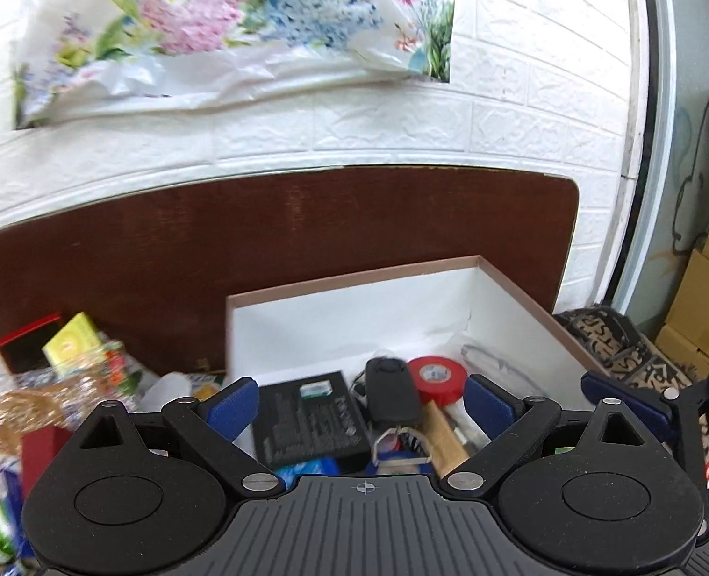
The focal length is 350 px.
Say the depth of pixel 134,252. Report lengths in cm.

Approximately 30.7 cm.

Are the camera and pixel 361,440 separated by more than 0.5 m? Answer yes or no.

No.

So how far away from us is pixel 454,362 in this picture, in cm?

Approximately 39.9 cm.

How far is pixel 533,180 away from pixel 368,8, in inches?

Approximately 11.9 in.

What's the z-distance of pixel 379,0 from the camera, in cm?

Approximately 22.8 cm.

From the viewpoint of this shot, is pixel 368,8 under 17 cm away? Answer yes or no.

No.

